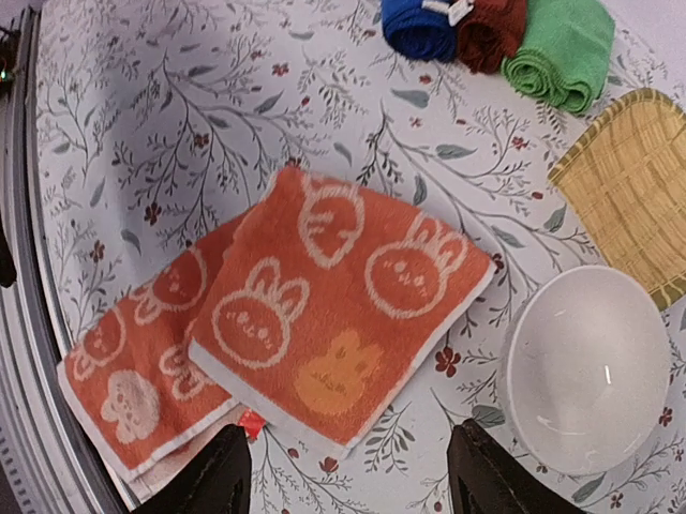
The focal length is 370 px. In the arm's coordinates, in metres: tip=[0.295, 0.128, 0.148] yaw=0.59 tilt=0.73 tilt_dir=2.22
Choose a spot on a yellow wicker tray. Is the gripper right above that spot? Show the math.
Yellow wicker tray: at (620, 176)
Where the gripper would land: (360, 397)
Offset right in the image ~ 0.222 m
Offset up in the image ~ 0.148 m
Image right, in the arm's axes = (cos(yaw), sin(yaw)) = (cos(0.59), sin(0.59)) = (0.831, 0.556)
Image up, in the arm's axes = (-sin(yaw), cos(yaw)) = (-0.556, 0.831)
Move = offset right * image right + offset up * image up = 0.222 * (0.831, 0.556) + 0.148 * (-0.556, 0.831) = (0.102, 0.246) m
Goal = tip + move = (0.295, 0.128) + (0.102, 0.246) = (0.397, 0.374) m
Distance to move = sqrt(0.102**2 + 0.246**2) = 0.266 m
Lined up (within 0.02 m)? 0.266 >= 0.02, so no
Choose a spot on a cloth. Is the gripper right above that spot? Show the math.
Cloth: at (420, 32)
Where the gripper would land: (360, 397)
Offset right in the image ~ 0.061 m
Offset up in the image ~ 0.273 m
Image right, in the arm's axes = (cos(yaw), sin(yaw)) = (cos(0.59), sin(0.59)) = (0.831, 0.556)
Image up, in the arm's axes = (-sin(yaw), cos(yaw)) = (-0.556, 0.831)
Move = offset right * image right + offset up * image up = 0.061 * (0.831, 0.556) + 0.273 * (-0.556, 0.831) = (-0.101, 0.261) m
Goal = tip + move = (0.295, 0.128) + (-0.101, 0.261) = (0.194, 0.389) m
Distance to move = sqrt((-0.101)**2 + 0.261**2) = 0.280 m
Lined up (within 0.02 m)? 0.280 >= 0.02, so no
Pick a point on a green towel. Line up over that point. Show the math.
Green towel: at (558, 66)
Where the gripper would land: (360, 397)
Offset right in the image ~ 0.170 m
Offset up in the image ~ 0.228 m
Image right, in the arm's axes = (cos(yaw), sin(yaw)) = (cos(0.59), sin(0.59)) = (0.831, 0.556)
Image up, in the arm's axes = (-sin(yaw), cos(yaw)) = (-0.556, 0.831)
Move = offset right * image right + offset up * image up = 0.170 * (0.831, 0.556) + 0.228 * (-0.556, 0.831) = (0.015, 0.284) m
Goal = tip + move = (0.295, 0.128) + (0.015, 0.284) = (0.310, 0.412) m
Distance to move = sqrt(0.015**2 + 0.284**2) = 0.284 m
Lined up before the move (within 0.02 m)? 0.284 >= 0.02, so no
